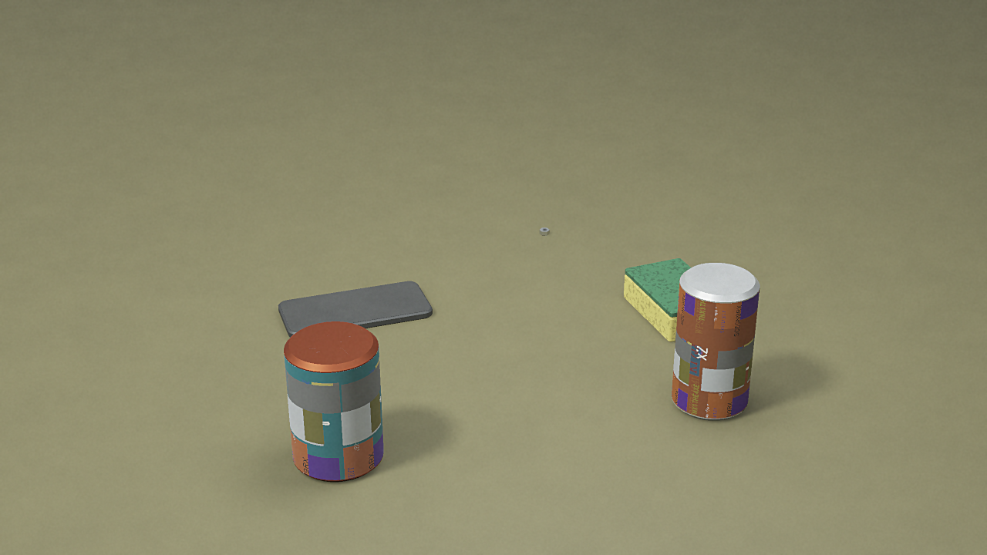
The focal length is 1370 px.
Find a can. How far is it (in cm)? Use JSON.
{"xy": [335, 401], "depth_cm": 105.0}
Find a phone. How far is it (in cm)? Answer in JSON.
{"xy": [358, 307], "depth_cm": 132.6}
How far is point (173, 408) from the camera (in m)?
1.184
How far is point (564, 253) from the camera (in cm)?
144.5
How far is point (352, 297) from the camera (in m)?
1.343
